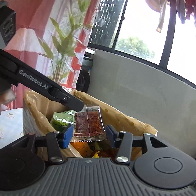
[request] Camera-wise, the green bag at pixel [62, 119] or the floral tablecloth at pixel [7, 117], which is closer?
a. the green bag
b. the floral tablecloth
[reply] a.
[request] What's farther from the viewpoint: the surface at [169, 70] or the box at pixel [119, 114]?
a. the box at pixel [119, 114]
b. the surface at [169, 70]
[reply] b.
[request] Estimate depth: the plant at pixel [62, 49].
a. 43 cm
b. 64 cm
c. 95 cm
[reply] b.
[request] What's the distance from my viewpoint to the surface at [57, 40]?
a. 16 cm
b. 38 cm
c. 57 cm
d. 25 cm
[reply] c.
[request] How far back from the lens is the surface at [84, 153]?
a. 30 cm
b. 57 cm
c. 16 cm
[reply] a.
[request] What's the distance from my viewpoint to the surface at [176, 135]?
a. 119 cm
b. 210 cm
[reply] a.
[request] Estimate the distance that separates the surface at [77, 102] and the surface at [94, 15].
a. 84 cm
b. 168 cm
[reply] a.
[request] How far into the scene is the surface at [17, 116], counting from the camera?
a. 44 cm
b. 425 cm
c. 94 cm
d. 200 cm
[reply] a.
